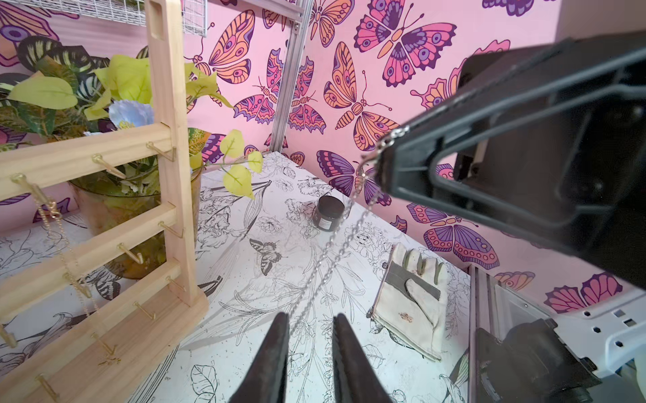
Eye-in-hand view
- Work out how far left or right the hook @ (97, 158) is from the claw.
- 0.159 m left
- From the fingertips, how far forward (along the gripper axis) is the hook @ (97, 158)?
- 0.100 m
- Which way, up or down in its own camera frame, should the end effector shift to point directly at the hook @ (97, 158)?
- Up
